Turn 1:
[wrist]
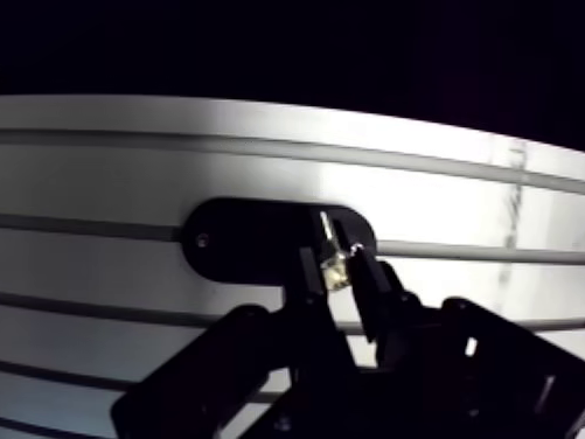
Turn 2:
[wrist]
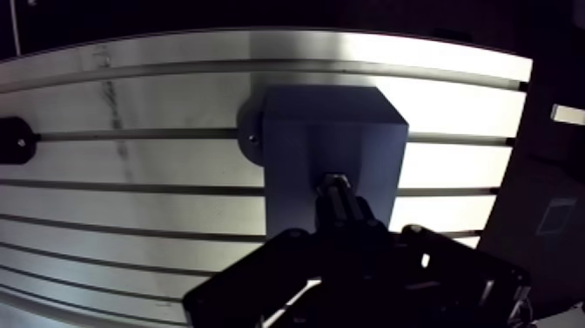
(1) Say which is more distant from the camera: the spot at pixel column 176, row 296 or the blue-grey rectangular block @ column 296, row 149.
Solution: The spot at pixel column 176, row 296.
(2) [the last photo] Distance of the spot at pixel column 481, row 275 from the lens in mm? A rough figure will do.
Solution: Approx. 99 mm.
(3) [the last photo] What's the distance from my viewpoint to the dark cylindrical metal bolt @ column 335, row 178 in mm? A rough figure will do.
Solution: Approx. 172 mm.
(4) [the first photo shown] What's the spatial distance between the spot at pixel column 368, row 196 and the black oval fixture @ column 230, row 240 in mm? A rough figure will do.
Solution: Approx. 79 mm.
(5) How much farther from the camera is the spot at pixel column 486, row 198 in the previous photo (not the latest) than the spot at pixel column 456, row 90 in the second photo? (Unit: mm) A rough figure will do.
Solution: 36 mm.
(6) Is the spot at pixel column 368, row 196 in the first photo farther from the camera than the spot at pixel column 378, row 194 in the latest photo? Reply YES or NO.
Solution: YES.
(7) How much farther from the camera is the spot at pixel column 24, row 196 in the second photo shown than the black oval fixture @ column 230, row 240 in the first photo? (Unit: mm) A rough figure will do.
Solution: 48 mm.
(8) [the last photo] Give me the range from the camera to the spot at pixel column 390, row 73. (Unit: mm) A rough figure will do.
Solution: Approx. 221 mm.
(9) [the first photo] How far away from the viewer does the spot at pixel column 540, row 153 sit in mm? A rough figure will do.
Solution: Approx. 254 mm.
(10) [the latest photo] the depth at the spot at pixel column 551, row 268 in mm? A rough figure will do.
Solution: Approx. 1691 mm.
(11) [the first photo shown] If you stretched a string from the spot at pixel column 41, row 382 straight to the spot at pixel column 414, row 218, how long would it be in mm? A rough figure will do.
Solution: Approx. 255 mm.
